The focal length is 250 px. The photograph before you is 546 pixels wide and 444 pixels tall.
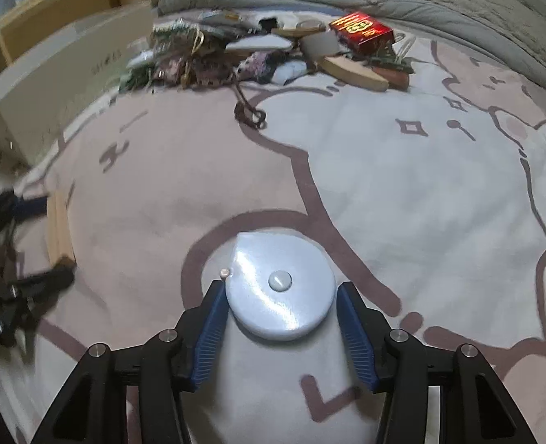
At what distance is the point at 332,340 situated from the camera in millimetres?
104

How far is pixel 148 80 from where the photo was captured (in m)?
0.270

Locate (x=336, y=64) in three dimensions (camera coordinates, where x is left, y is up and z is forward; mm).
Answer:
(-66, 169, 225)

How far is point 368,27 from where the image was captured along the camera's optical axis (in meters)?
0.238

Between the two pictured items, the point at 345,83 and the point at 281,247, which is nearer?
the point at 281,247

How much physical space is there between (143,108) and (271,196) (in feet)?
0.651

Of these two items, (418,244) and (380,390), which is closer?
(380,390)

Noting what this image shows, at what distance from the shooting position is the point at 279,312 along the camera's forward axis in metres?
0.100

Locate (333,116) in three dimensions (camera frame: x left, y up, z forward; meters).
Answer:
(-0.050, 0.088, 0.195)

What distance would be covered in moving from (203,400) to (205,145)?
0.165 m

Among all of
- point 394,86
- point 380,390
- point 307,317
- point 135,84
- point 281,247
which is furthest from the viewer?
point 135,84

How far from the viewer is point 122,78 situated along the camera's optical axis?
0.293 m

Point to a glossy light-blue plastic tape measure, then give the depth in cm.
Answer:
(280, 289), 10.5 cm

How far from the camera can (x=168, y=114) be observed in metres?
0.215

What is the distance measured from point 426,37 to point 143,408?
30.54 inches

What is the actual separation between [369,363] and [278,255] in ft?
0.211

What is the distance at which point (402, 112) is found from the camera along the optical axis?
0.657 ft

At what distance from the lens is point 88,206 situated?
0.158 m
